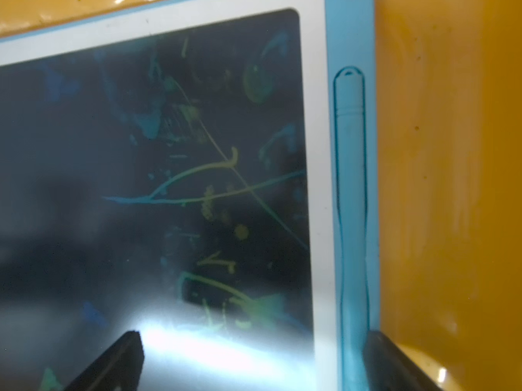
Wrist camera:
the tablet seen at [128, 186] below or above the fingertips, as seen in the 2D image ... above
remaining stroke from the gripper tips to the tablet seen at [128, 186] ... 4 centimetres
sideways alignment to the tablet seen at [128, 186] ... left by 5 centimetres
